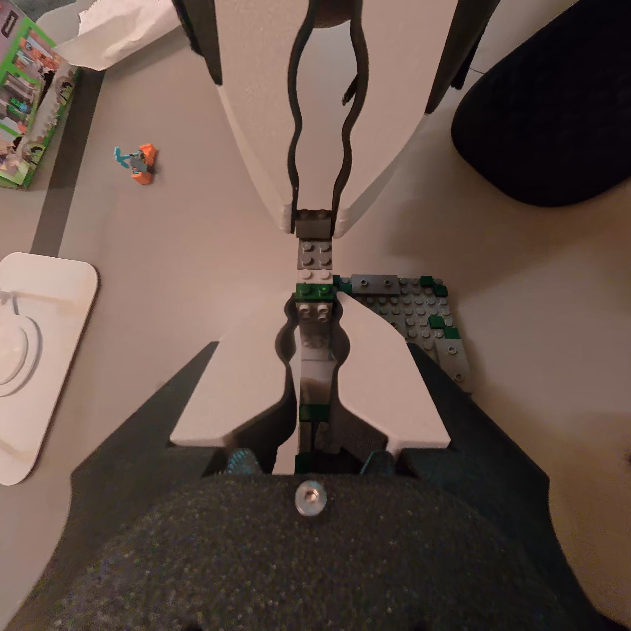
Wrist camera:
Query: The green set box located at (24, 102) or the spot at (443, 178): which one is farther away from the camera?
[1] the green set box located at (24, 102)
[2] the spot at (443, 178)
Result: [1] the green set box located at (24, 102)
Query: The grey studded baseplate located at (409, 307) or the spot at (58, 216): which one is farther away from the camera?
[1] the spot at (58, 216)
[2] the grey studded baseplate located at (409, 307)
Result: [1] the spot at (58, 216)
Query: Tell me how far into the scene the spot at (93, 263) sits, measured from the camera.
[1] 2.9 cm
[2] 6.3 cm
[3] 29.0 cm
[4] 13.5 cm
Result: [3] 29.0 cm
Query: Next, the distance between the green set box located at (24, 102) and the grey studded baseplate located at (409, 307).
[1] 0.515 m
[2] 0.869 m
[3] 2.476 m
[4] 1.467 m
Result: [1] 0.515 m
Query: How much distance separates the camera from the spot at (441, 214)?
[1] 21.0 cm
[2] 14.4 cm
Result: [1] 21.0 cm
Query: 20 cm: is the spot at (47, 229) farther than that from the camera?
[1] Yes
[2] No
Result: [1] Yes
